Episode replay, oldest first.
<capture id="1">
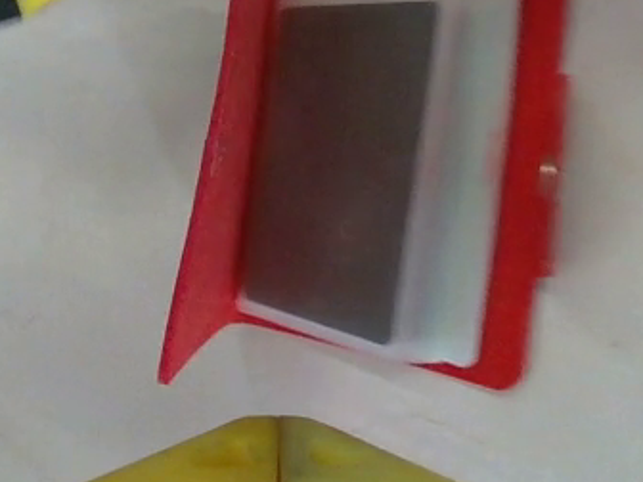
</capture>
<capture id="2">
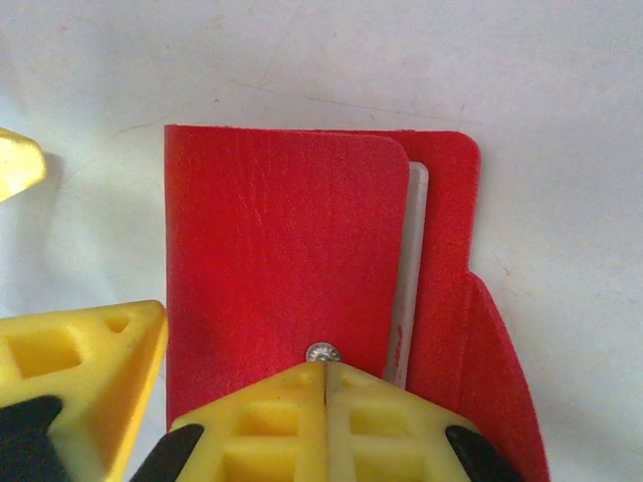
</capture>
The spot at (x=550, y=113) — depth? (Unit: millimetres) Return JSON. {"value_mm": 77}
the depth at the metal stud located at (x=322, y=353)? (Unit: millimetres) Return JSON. {"value_mm": 92}
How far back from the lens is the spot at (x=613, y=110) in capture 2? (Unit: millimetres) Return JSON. {"value_mm": 73}
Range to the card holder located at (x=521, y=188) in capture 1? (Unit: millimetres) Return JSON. {"value_mm": 187}
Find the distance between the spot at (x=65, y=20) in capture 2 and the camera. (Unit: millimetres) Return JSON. {"value_mm": 138}
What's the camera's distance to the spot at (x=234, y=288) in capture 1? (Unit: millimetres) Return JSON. {"value_mm": 221}
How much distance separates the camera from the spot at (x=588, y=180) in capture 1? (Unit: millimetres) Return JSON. {"value_mm": 181}
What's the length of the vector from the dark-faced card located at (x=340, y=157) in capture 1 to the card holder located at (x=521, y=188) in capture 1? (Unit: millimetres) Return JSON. {"value_mm": 46}
